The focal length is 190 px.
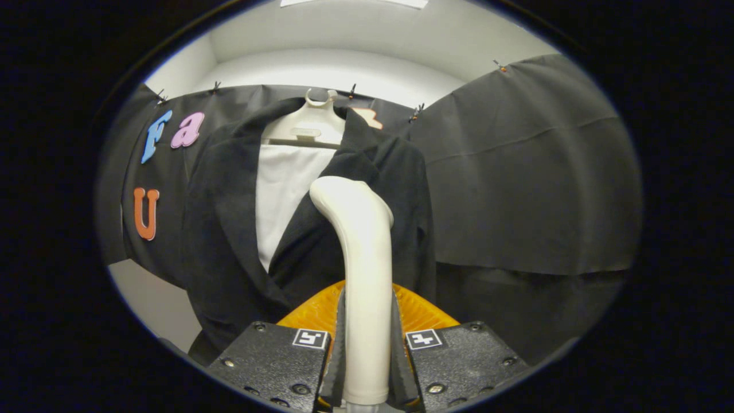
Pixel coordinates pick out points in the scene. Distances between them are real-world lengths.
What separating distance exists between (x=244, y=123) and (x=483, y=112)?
0.630 metres

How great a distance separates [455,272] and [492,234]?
0.176m

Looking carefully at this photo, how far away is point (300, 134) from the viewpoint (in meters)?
0.208

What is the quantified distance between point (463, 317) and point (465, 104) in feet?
2.658

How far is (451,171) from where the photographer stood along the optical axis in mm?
546

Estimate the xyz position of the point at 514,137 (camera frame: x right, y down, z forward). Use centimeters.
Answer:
(37.6, -22.0, 34.1)

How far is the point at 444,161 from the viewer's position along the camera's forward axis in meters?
0.577

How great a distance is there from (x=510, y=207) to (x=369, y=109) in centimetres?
68.9

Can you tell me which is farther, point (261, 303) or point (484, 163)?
point (484, 163)

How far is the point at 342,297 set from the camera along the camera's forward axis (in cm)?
11.0

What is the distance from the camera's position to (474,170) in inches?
18.27

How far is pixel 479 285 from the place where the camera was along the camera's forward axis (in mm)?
389

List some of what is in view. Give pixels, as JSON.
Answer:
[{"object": "hanger", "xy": [309, 124]}, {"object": "steamer", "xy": [362, 258]}]

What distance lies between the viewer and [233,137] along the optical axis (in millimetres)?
165

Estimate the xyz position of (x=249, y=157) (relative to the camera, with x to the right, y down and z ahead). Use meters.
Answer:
(-0.143, -0.070, 0.172)

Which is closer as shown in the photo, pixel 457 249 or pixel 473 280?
pixel 473 280

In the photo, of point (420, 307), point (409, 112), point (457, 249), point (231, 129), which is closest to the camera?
point (420, 307)

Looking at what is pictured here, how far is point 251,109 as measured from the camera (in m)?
0.521
